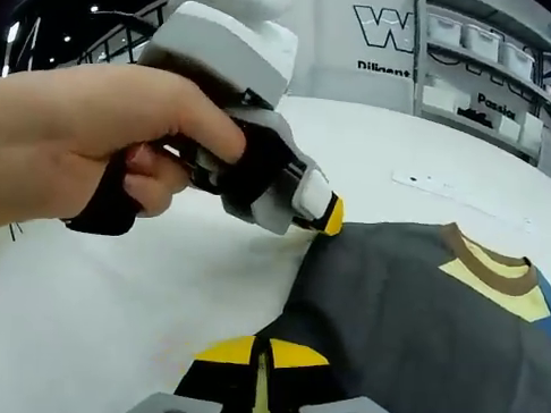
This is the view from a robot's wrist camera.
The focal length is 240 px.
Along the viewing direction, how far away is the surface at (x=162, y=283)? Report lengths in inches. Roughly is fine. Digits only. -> 6
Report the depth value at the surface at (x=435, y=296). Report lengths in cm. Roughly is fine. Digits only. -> 14
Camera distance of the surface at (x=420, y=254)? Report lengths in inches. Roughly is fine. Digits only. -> 7
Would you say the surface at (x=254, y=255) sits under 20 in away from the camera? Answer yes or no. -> yes
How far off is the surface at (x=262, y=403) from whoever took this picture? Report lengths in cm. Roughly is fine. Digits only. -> 9
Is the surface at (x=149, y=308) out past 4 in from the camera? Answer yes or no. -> yes
